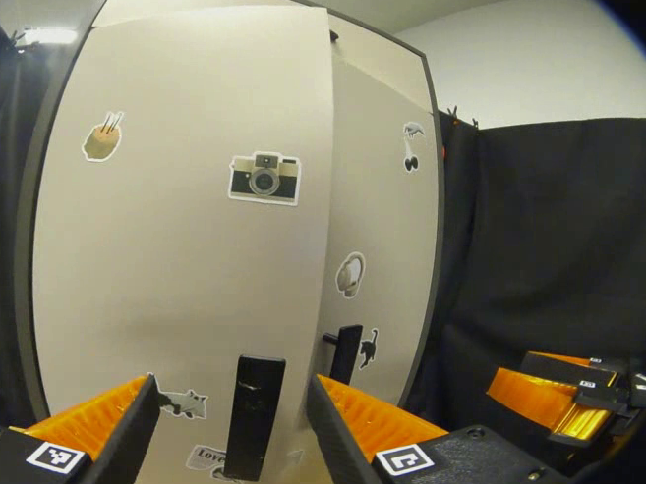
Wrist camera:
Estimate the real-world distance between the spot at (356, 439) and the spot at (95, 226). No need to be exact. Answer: 182 mm.
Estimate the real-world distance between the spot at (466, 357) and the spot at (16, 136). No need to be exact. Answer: 1097 mm.
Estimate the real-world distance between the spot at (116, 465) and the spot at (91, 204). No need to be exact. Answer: 160 mm.
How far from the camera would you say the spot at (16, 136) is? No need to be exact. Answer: 342 mm.
